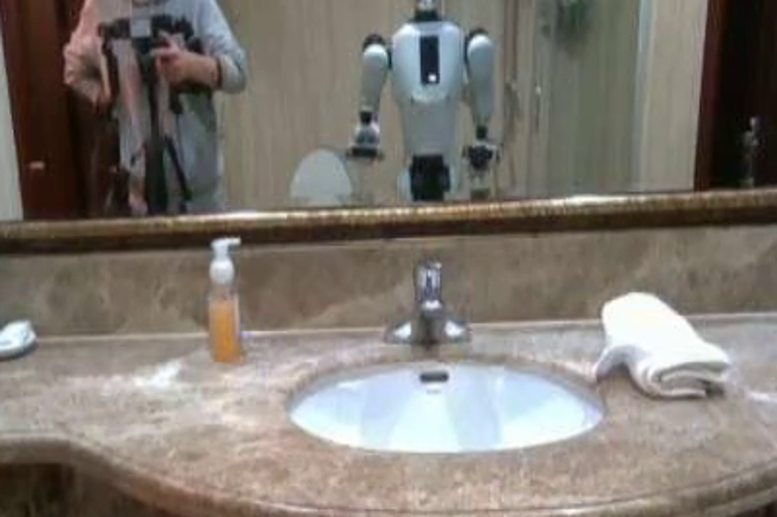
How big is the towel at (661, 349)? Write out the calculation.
Physical size ≈ 12.9 cm
Edge pixels: (648, 394), (674, 309)
Apparent size = √((674 − 648)² + (394 − 309)²) = 89 px
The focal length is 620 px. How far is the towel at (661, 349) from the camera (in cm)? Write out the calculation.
Distance = focal length × physical size / apparent size = 620 × 12.9 / 89 = 89.9 cm
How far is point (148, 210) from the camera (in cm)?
212.8
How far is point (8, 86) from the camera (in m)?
1.688
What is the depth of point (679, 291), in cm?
111.7
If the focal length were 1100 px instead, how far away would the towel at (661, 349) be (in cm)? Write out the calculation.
Distance = focal length × physical size / apparent size = 1100 × 12.9 / 89 = 159.4 cm
